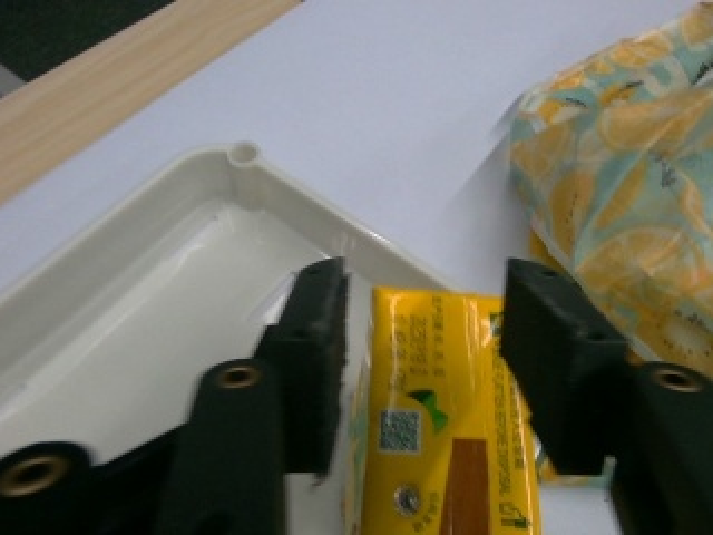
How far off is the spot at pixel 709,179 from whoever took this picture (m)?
It's 0.296 m away.

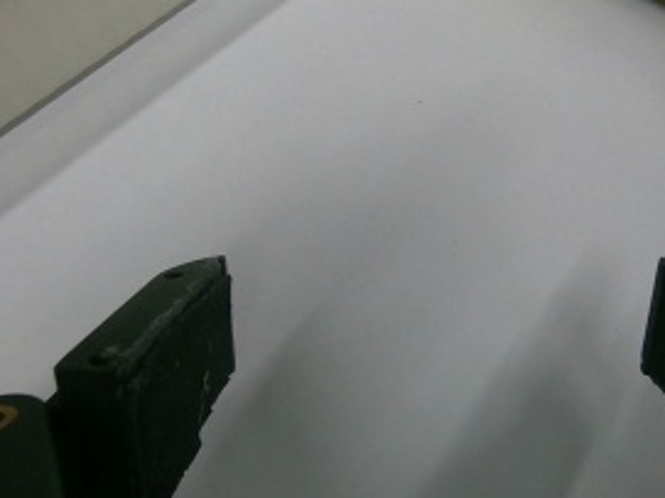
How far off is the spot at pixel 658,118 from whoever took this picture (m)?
It's 0.138 m away.

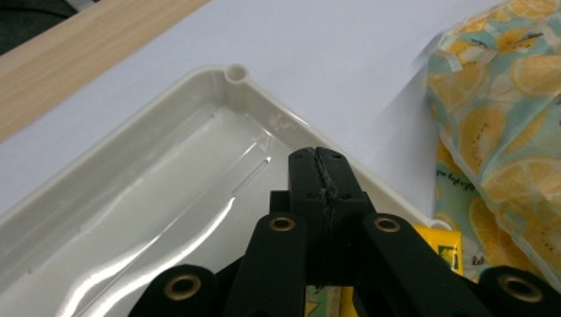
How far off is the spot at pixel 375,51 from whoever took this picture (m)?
It's 0.279 m away.

